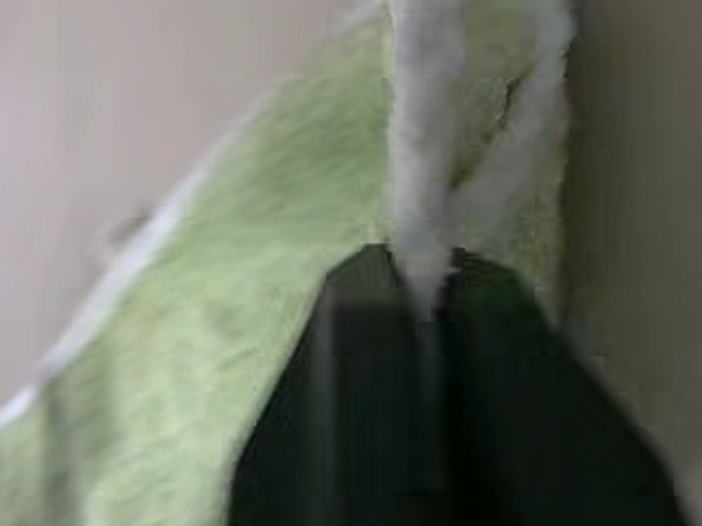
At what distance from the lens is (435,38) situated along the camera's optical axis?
0.098 m

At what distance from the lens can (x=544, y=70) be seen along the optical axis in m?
0.112

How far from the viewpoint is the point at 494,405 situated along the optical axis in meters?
0.070

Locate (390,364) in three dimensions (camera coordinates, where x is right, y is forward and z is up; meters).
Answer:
(0.003, 0.073, -0.008)

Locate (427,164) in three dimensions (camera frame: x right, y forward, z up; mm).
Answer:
(8, 91, 11)

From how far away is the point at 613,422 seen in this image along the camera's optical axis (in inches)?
2.74

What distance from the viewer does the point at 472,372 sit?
7.3 centimetres

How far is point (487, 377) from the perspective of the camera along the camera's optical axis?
0.071 meters

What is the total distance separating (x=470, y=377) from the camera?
7.3 cm

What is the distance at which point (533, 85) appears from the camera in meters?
0.111

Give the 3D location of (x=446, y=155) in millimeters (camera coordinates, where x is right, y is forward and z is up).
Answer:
(10, 93, 12)

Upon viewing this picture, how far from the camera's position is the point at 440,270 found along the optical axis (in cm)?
8.5
